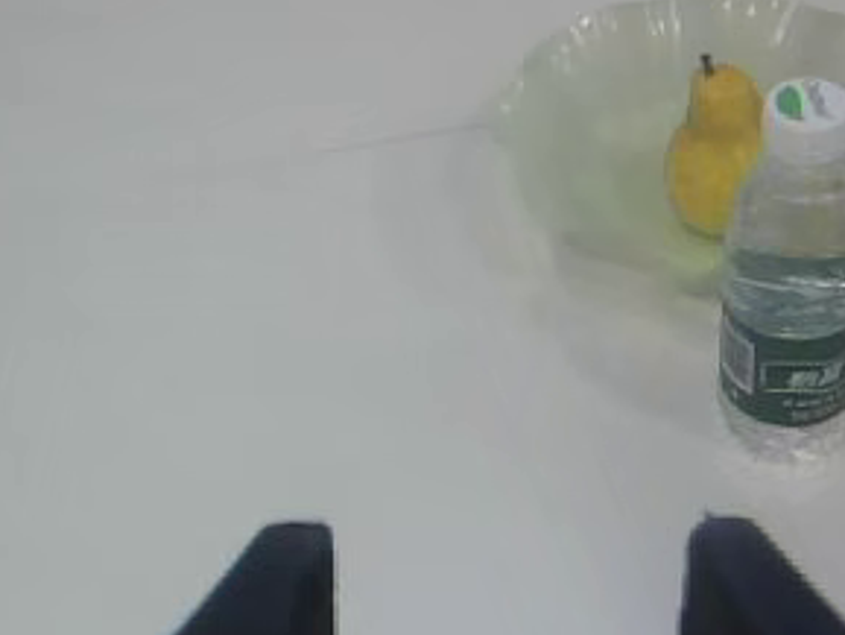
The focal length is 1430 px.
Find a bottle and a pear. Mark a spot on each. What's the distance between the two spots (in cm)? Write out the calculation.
Bottle: at (799, 276), depth ≈ 54.6 cm
Pear: at (714, 147), depth ≈ 68.8 cm
Offset in the image plane ≈ 5.9 cm
Depth offset = 68.8 - 54.6 = 14.2 cm
Straight-line distance = sqrt(offset in the image plane^2 + depth offset^2) = sqrt(5.9^2 + 14.2^2) = 15.4 cm
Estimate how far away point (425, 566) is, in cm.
60.0
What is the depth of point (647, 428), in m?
0.642
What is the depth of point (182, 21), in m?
0.921
